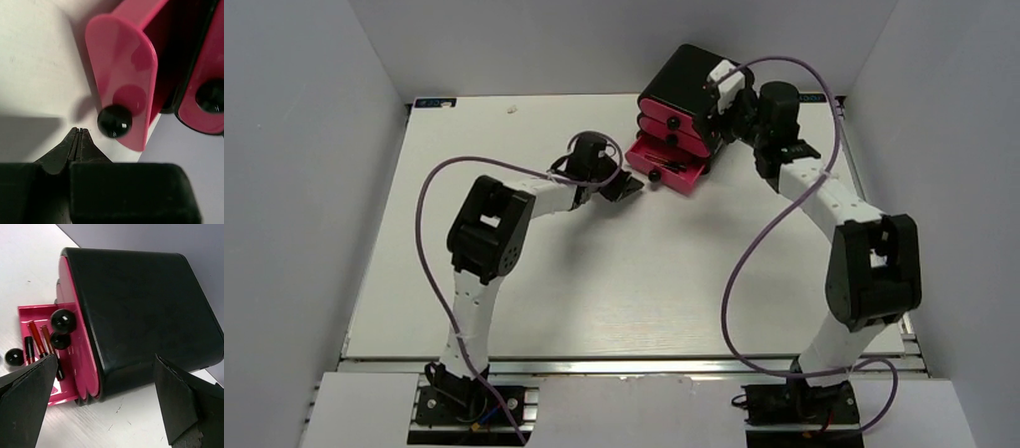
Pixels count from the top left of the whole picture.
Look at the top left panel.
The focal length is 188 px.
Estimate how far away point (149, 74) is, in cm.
11.2
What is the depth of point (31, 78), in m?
0.113
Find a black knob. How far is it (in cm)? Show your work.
Location: (217, 95)
Edges: (216, 78), (216, 113)
Apparent size = 113 - 78 = 35 px
Physical size ≈ 2.9 cm
Distance from the camera = focal length · physical size / apparent size = 188 · 2.9 / 35 = 15.6 cm
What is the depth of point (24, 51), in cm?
10.1
